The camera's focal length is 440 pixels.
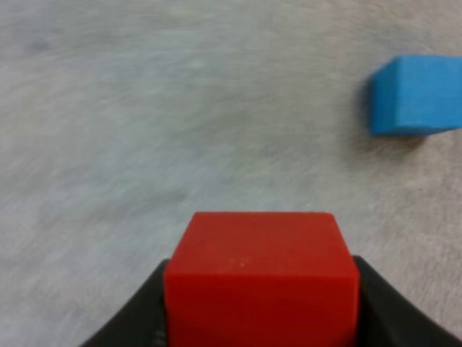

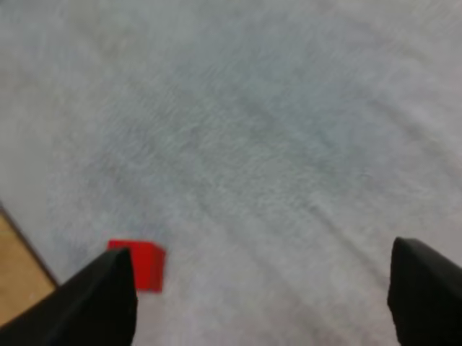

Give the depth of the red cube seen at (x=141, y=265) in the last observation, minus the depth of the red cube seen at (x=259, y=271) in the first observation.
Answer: 275 millimetres
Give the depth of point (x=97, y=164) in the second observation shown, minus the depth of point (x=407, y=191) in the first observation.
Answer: 161 millimetres
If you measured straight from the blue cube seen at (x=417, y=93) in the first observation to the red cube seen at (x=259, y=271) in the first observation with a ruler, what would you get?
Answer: 191 millimetres
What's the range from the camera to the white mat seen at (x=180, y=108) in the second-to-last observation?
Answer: 272 millimetres
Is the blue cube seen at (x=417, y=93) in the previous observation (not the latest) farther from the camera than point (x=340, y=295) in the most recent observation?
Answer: no
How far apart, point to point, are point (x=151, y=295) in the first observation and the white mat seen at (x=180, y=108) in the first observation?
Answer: 190 millimetres
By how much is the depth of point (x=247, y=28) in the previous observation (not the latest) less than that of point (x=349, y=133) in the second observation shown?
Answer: 156 millimetres
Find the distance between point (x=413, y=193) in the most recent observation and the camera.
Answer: 400 millimetres
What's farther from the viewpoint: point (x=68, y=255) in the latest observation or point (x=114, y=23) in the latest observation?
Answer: point (x=114, y=23) in the latest observation
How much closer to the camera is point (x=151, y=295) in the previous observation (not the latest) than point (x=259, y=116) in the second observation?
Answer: 351 millimetres
